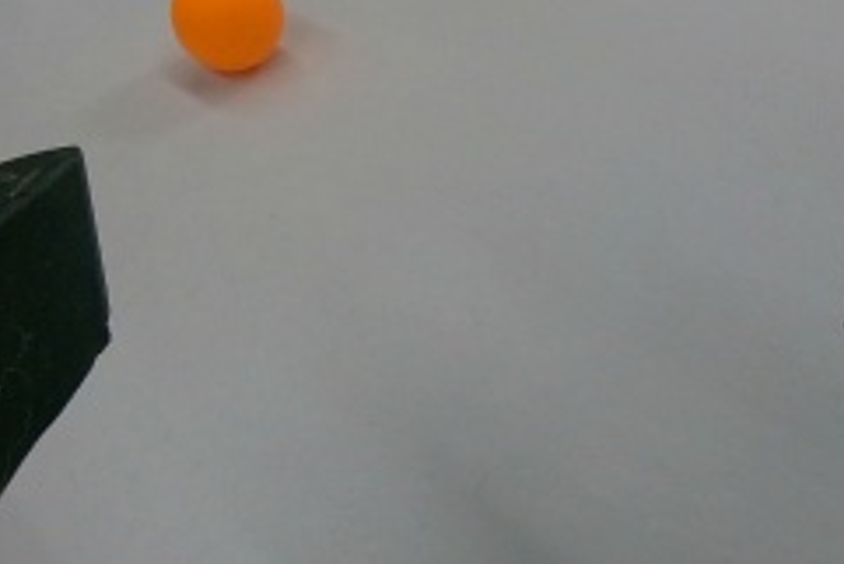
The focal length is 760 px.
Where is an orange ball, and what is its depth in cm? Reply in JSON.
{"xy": [225, 1], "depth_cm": 26.2}
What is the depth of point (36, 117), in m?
0.27
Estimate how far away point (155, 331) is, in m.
0.20
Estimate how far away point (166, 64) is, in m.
0.29
